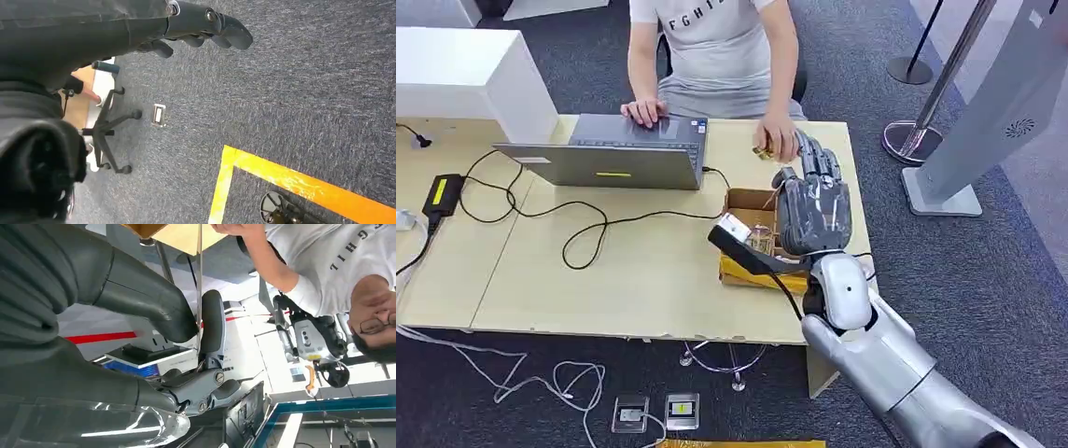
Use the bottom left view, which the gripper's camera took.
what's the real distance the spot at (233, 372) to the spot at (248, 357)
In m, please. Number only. 0.63
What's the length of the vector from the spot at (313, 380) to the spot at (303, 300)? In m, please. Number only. 1.23
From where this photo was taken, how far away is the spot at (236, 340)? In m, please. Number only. 5.63
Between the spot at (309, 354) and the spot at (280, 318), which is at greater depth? spot at (280, 318)
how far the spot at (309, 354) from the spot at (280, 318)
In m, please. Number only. 0.46
